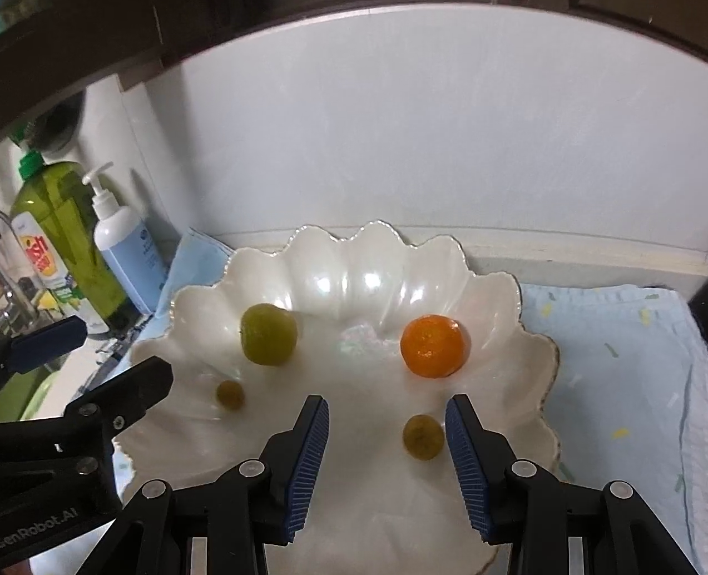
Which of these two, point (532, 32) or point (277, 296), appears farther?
point (277, 296)

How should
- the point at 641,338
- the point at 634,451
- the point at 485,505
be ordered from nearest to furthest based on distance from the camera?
the point at 485,505 < the point at 634,451 < the point at 641,338

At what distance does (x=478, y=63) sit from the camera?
18.6 centimetres

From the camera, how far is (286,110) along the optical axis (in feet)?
0.791

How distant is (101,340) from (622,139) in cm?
58.0

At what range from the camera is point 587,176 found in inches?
8.49

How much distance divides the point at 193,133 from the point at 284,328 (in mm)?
198

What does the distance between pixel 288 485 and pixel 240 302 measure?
0.766ft

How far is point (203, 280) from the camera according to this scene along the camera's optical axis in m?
0.349

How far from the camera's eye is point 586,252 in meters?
0.253

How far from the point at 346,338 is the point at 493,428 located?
0.139 meters

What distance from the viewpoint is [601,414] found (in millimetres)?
182

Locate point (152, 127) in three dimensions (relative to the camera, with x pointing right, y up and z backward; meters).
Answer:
(-0.199, 0.158, -0.266)

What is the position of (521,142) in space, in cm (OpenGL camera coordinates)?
(12.1, 11.1, -21.7)

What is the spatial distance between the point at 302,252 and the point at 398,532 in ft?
0.749

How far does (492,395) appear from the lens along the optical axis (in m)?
0.190

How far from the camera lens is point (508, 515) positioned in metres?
0.055

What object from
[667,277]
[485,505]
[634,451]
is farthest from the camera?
[667,277]

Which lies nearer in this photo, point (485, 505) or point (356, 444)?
point (485, 505)

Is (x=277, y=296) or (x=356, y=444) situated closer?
(x=356, y=444)

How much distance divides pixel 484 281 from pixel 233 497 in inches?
8.10

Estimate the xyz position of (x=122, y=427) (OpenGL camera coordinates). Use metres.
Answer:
(-0.084, -0.047, -0.094)

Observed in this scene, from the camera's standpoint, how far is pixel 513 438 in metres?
0.152
